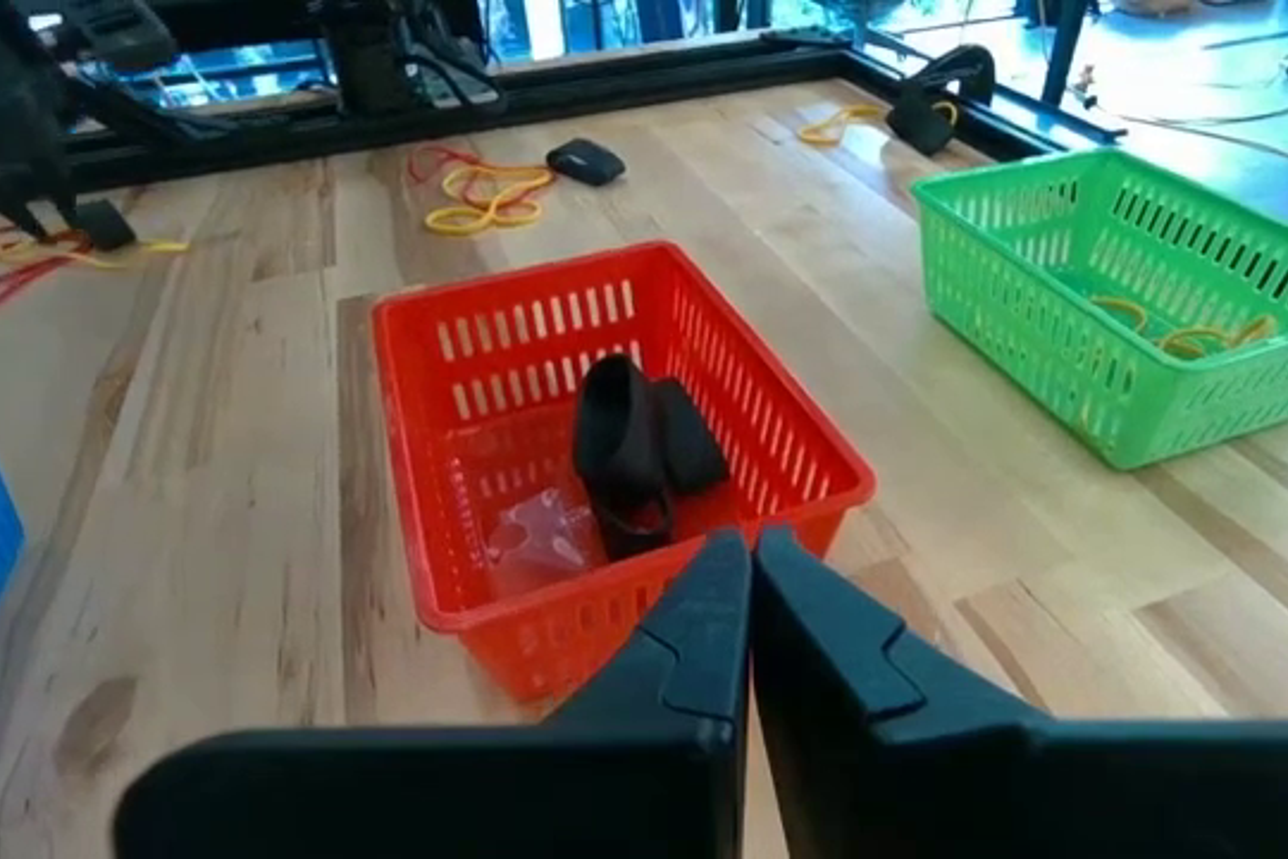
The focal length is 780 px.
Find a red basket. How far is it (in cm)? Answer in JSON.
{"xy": [490, 344], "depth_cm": 28.9}
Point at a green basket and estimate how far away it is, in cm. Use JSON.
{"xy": [1057, 230], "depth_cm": 36.6}
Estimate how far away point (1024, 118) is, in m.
0.51
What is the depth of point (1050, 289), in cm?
26.9
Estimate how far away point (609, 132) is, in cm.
56.3
